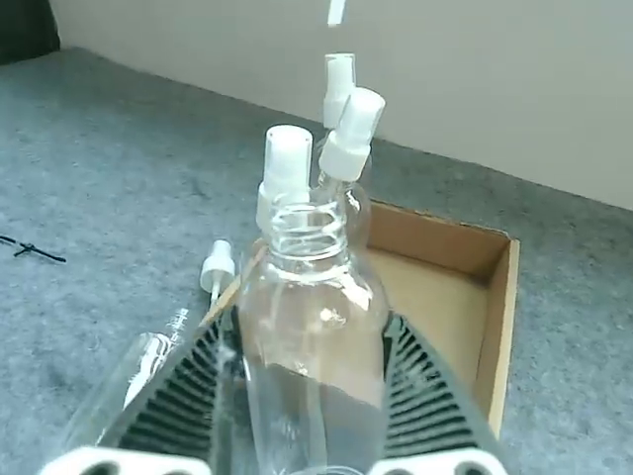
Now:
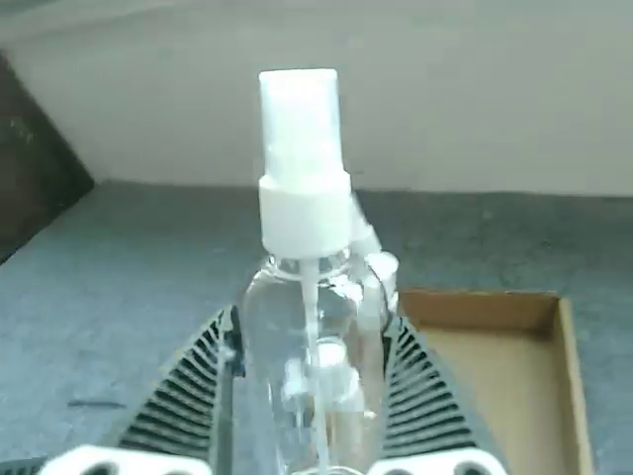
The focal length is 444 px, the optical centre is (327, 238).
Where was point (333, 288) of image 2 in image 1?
moved
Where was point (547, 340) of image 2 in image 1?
[484, 287]
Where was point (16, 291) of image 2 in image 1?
out of view
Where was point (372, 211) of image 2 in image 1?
hidden
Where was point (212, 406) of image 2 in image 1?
on the gripper
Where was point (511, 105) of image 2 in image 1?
[513, 71]
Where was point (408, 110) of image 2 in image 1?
[414, 49]
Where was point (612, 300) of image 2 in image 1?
[553, 270]
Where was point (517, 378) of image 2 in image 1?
[448, 309]
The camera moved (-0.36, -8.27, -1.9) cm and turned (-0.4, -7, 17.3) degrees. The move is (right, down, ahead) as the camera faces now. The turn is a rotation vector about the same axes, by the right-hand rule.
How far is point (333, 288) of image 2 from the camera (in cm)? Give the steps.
Same point in image 1: it moved, so can't triangulate
Depth ≈ 10.6 cm
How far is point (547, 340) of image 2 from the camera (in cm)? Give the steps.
Same point in image 1: (484, 287)
Lens distortion: small
With the camera's turn undone = (484, 287) rotated by (0.4, 7, -17.3) degrees = (555, 227)
Disparity in y = 227 - 340 = -113 px
Pixels from centre = 227 - 238 = -11 px
Depth = (focal length · move down - pixels from centre · move ahead) / disparity = (444 · (-8.27) - (-11) · (-1.9)) / (-113) = (-3671.88 - 20.9) / (-113) = -3692.78 / (-113) = 32.7 cm
